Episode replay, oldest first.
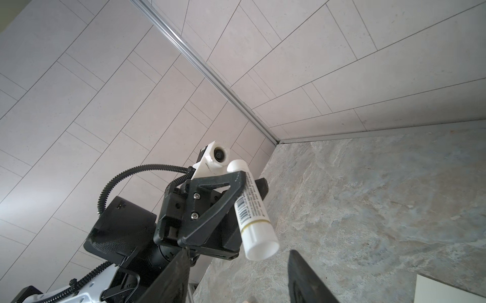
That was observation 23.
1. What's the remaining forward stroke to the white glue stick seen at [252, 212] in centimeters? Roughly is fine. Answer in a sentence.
Along the tool axis, the white glue stick seen at [252, 212] sits beyond the tool tip by 4 centimetres.
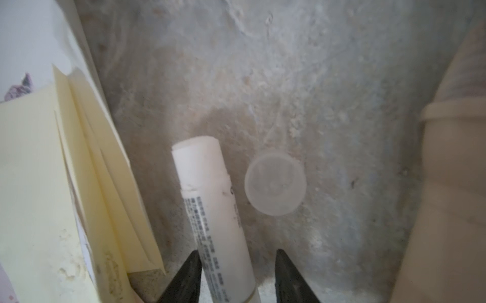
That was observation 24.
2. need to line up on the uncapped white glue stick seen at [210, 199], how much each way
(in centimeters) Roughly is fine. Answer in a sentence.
Getting the TCP in line with the uncapped white glue stick seen at [210, 199] takes 1 centimetre left and 4 centimetres up.
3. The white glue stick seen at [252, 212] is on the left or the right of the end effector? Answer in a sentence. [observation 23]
The white glue stick seen at [252, 212] is positioned to the gripper's right.
